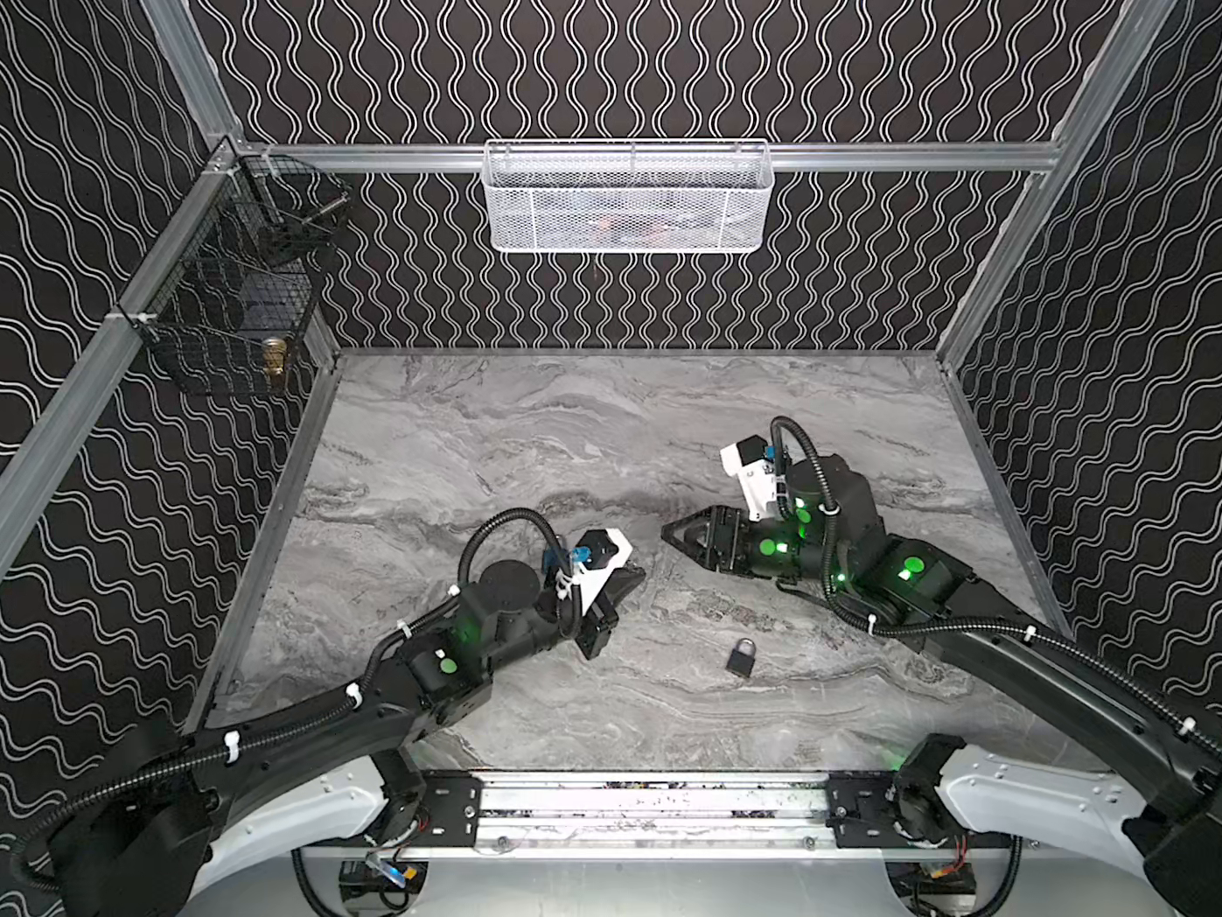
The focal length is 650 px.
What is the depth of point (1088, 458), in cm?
89.6
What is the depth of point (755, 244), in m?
0.94
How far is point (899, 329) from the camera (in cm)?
122.3
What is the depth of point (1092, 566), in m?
0.88
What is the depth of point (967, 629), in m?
0.50
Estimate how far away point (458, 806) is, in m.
0.76
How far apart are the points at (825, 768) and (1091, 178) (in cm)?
87.2
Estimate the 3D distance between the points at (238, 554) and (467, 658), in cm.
57.0
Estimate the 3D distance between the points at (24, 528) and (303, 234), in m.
0.50
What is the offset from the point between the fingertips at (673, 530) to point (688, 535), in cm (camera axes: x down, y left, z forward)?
0.7, -1.9, 1.4
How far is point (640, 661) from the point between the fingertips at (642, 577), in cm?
18.3
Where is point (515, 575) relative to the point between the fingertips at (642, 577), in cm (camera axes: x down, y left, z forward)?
-3.6, 12.7, -14.4
